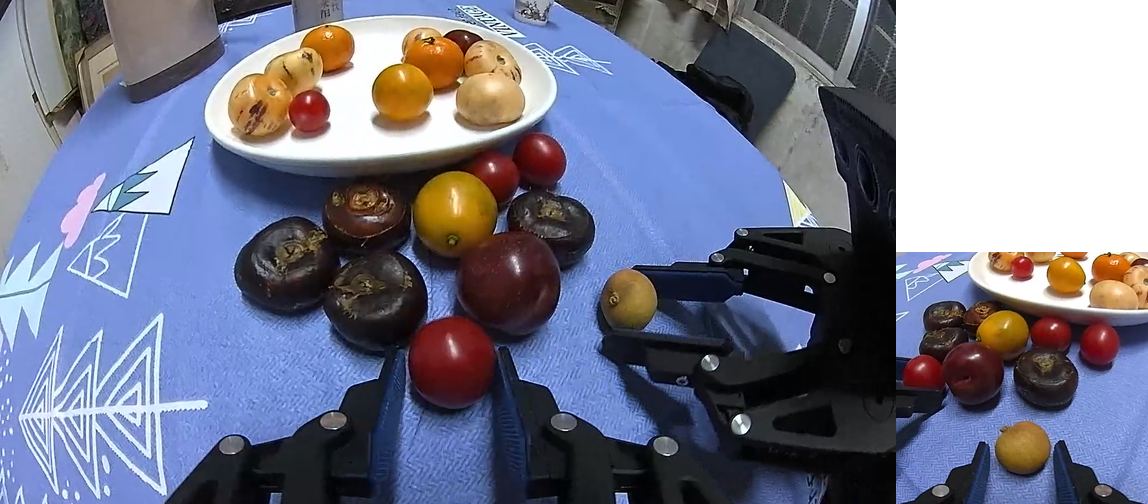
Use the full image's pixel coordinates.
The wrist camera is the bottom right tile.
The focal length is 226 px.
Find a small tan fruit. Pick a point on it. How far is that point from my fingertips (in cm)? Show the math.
Where the fingertips would meet: at (1022, 455), depth ≈ 12.9 cm
Small tan fruit: at (1023, 447), depth ≈ 11.0 cm
Forward = object depth - fingertip depth = 11.0 - 12.9 = -1.9 cm
Right of the fingertips ≈ 0.0 cm
Down from the fingertips ≈ -1.0 cm
Distance = sqrt(forward^2 + right^2 + down^2) = sqrt((-1.9)^2 + 0.0^2 + (-1.0)^2) = 2.1 cm
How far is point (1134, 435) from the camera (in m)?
0.129
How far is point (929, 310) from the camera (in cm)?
19.9
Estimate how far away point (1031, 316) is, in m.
0.202
